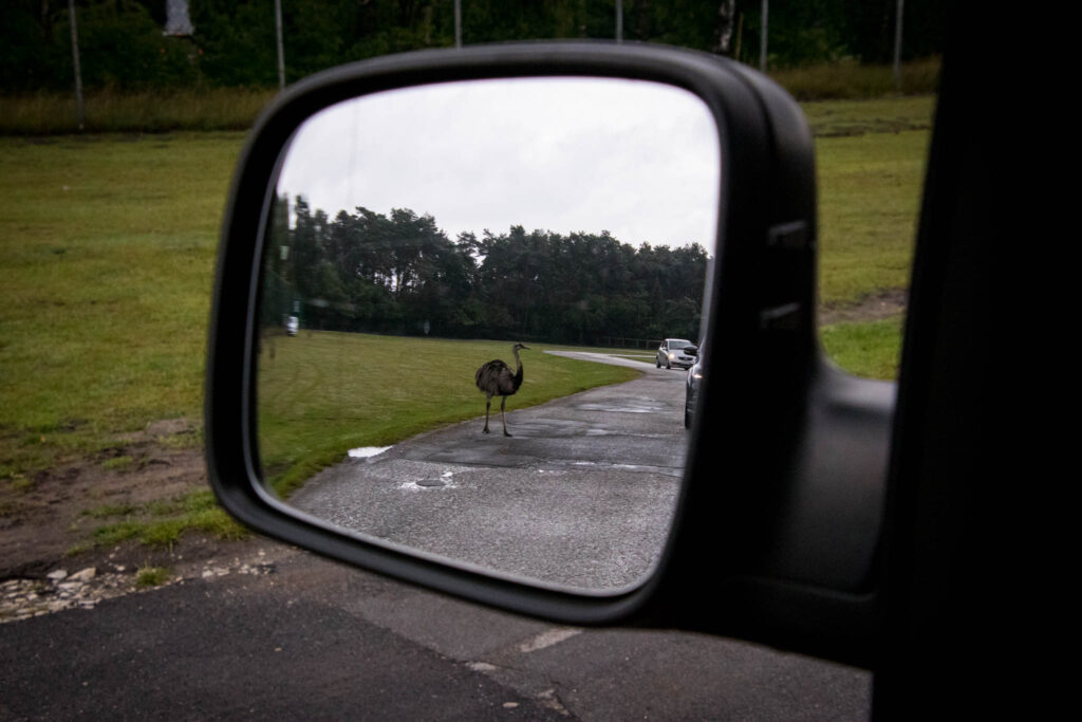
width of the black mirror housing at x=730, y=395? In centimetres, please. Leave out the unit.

27.0

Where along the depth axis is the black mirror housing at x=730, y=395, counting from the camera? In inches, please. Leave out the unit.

23.0

